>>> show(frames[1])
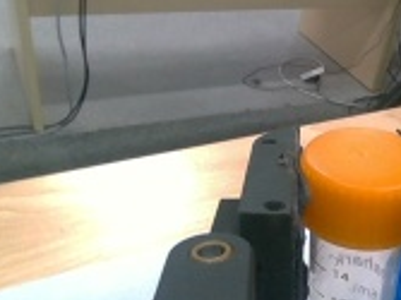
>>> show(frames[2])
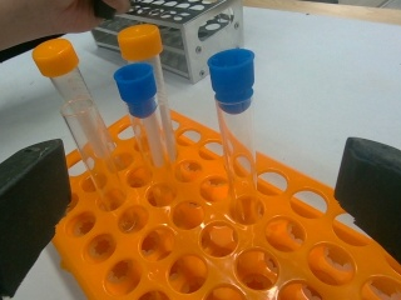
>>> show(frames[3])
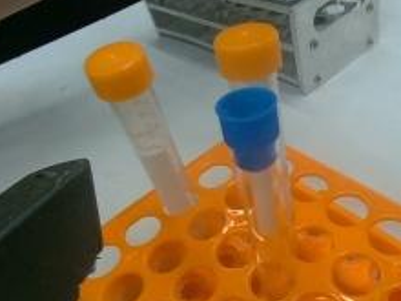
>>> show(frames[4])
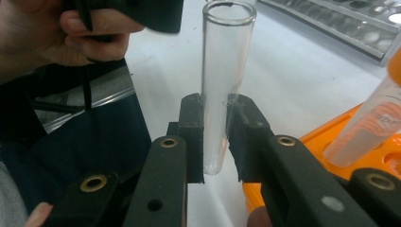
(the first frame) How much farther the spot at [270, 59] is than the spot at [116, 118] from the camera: 1.4 ft.
